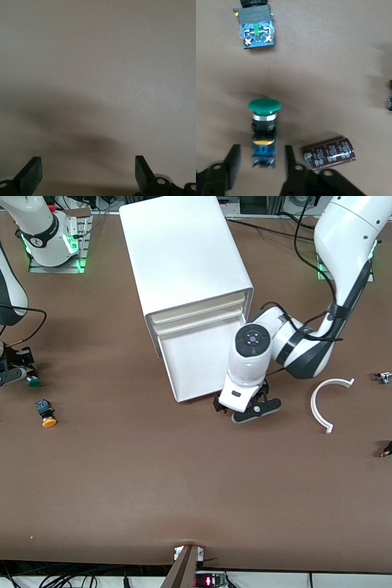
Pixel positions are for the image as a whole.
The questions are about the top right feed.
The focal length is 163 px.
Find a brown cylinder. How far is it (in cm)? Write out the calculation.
Location: (330, 152)
Opposite edges: (304, 160), (352, 147)
Size in the image = √((352 - 304)² + (160 - 147)²) = 50 px
True size ≈ 6.1 cm
Distance = focal length × true size / size in the image = 163 × 6.1 / 50 = 19.9 cm
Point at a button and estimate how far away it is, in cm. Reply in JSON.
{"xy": [265, 120], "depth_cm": 17.5}
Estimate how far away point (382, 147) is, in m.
0.222
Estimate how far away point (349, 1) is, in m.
0.179
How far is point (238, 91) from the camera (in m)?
0.211
